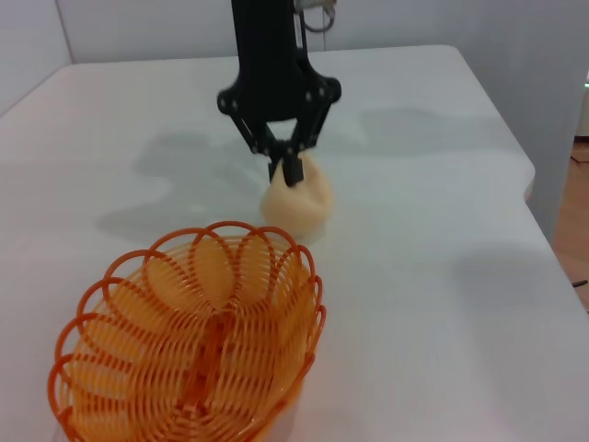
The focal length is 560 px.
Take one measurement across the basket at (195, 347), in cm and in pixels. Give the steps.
Actual size: about 13.2 cm
Edge pixels: (63, 331), (320, 331)
Apparent size = 320 - 63 = 257 px
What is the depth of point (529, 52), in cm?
81.3
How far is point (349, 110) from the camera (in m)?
0.649
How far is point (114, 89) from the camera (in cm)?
75.2
